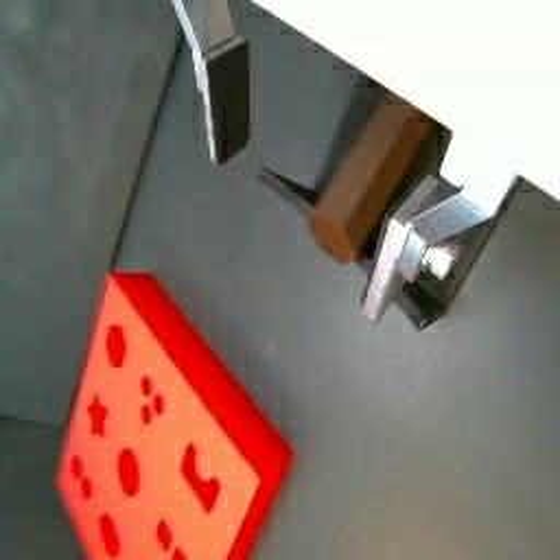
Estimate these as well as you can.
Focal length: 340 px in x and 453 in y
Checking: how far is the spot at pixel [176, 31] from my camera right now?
Around 356 millimetres.

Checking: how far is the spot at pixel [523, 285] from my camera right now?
Around 203 millimetres.

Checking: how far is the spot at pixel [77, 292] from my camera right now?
Around 438 millimetres.

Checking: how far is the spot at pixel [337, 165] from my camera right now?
Around 262 millimetres.

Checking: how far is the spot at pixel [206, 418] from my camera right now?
Around 280 millimetres.

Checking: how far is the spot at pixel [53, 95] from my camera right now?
Around 360 millimetres.

